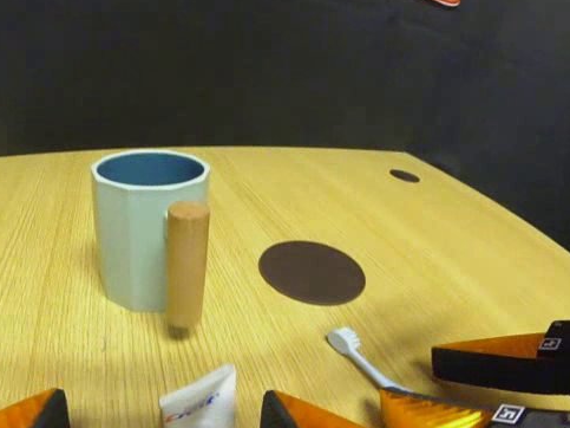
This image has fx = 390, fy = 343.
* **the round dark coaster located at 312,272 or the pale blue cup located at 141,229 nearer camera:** the pale blue cup
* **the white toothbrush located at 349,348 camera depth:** 24.4 cm
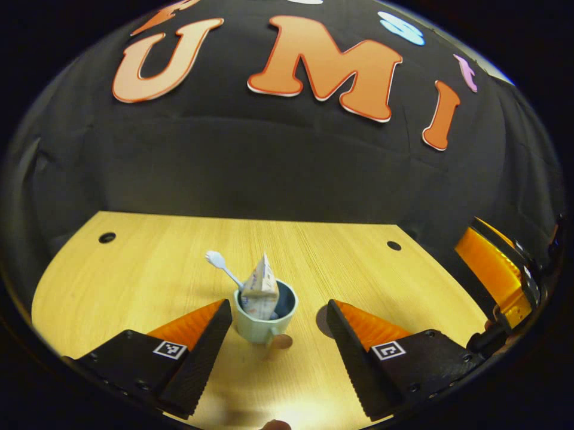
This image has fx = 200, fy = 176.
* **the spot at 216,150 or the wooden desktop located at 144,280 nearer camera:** the wooden desktop located at 144,280
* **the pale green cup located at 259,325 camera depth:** 19.2 cm
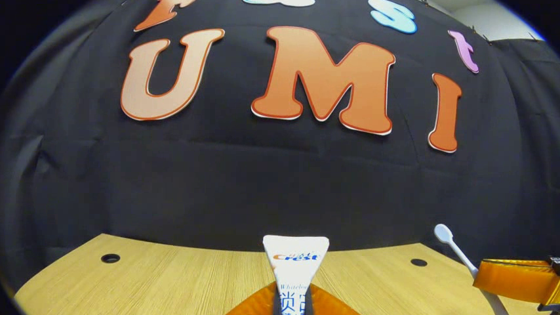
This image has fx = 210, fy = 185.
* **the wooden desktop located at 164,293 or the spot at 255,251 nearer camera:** the wooden desktop located at 164,293
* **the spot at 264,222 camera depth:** 51.6 cm
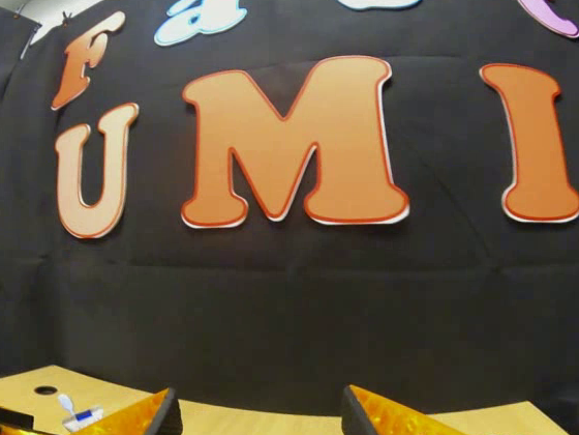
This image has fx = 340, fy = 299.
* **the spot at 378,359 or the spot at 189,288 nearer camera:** the spot at 378,359
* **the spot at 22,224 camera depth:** 64.0 cm
